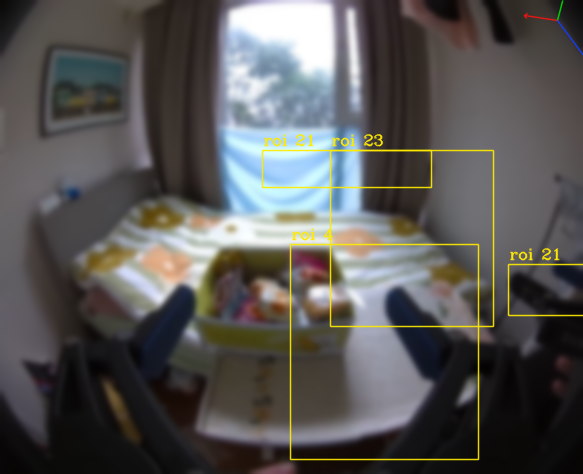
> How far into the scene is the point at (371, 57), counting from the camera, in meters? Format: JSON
{"result_m": 1.20}
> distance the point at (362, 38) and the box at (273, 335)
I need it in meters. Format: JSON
{"result_m": 1.80}
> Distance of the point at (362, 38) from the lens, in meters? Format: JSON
{"result_m": 1.14}
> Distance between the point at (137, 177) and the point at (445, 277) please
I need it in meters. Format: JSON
{"result_m": 1.93}
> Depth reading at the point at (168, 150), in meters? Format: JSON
{"result_m": 1.44}
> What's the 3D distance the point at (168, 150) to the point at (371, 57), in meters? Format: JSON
{"result_m": 1.63}
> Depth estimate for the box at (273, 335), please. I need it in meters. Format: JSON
{"result_m": 0.38}
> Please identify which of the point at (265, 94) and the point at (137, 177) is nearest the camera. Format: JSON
{"result": "point at (137, 177)"}
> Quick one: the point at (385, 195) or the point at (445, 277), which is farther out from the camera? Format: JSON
{"result": "point at (385, 195)"}
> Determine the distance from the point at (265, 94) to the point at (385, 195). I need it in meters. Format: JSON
{"result_m": 1.20}
